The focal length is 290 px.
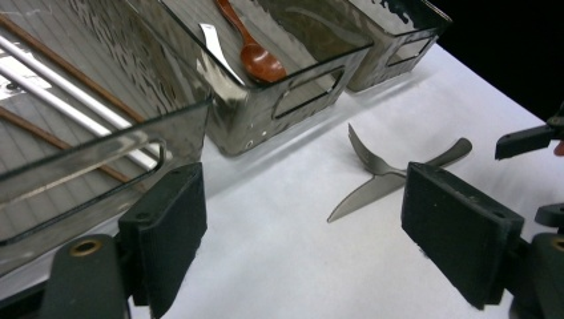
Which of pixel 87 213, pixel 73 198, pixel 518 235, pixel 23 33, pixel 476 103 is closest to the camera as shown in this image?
pixel 518 235

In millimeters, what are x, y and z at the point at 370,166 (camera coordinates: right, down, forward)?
(83, 7, 272)

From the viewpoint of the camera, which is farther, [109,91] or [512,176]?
[512,176]

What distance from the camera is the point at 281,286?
7.44 inches

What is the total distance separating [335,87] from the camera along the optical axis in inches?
10.59

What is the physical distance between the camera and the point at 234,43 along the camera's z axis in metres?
0.319

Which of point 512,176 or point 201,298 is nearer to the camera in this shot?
point 201,298

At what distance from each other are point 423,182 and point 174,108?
175mm

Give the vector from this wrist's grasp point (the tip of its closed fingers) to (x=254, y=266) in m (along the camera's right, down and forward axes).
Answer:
(-0.028, 0.063, 0.078)

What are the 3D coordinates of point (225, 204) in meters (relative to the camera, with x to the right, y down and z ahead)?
(-0.041, 0.032, 0.210)

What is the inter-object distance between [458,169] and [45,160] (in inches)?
13.91

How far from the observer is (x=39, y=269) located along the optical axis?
6.14 inches

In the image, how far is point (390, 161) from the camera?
290 millimetres

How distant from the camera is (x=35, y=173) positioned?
113mm

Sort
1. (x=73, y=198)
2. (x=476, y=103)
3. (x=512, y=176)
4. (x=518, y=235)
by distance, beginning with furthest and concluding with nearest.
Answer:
(x=476, y=103) > (x=512, y=176) > (x=73, y=198) > (x=518, y=235)

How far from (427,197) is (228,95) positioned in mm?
137

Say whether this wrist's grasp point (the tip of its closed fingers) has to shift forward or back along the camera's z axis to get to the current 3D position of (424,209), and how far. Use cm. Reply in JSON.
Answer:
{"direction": "back", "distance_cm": 2.4}

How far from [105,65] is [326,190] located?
0.712 feet

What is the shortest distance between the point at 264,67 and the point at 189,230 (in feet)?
0.737

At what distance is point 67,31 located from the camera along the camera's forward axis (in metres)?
0.254

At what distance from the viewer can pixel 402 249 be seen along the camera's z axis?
23.5 centimetres

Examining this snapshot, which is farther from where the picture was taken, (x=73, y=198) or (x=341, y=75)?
(x=341, y=75)

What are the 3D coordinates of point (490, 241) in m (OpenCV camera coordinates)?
(0.049, 0.019, 0.068)

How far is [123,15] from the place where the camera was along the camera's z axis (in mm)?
203

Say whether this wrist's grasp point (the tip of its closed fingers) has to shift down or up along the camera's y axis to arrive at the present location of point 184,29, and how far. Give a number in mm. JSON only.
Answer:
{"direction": "up", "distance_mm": 93}

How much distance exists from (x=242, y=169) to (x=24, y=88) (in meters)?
0.170

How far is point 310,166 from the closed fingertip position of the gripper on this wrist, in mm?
142
